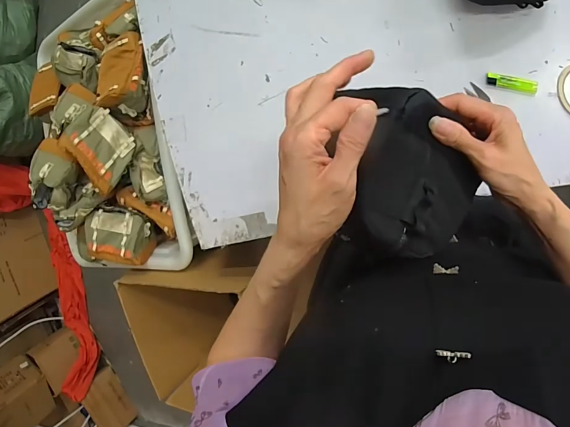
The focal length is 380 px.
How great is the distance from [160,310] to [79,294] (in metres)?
1.876

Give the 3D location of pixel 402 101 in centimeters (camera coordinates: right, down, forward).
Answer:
(8.8, -8.9, 27.4)

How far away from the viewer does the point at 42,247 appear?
2707mm

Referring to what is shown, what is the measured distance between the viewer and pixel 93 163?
2.845 ft

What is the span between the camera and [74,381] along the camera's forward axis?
8.759 feet

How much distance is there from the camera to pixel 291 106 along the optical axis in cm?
28.4

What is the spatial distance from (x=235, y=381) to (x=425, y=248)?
0.208 m

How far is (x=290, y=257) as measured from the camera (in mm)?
274

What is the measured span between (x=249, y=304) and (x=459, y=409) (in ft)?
0.653

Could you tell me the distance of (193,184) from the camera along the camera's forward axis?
2.689 ft

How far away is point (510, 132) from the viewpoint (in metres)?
0.272

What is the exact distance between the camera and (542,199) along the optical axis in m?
0.266

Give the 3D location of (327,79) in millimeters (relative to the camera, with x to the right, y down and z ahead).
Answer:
(29, -100, 267)

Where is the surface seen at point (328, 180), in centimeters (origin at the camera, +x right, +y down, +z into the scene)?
(2.8, -2.2, 24.6)

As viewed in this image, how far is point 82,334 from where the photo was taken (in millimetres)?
2810

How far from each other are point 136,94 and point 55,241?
2.413 meters
